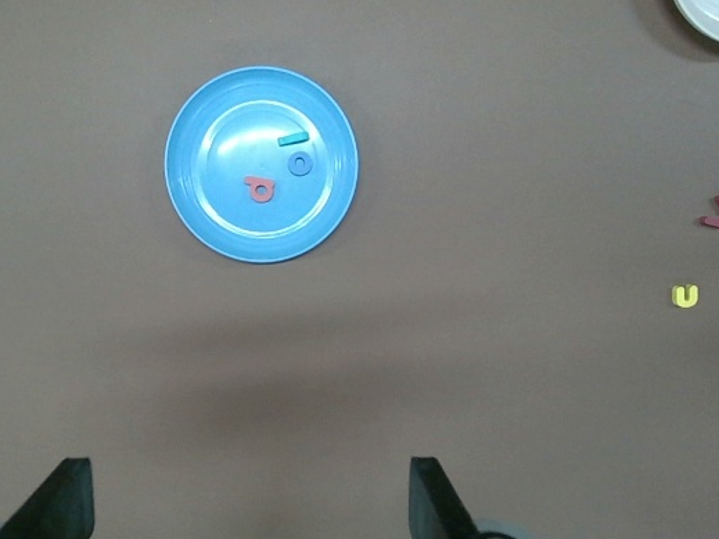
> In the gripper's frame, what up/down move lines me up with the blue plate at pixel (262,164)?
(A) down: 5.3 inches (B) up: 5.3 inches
(B) up: 5.3 inches
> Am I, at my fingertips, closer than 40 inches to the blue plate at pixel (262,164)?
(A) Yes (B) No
(A) Yes
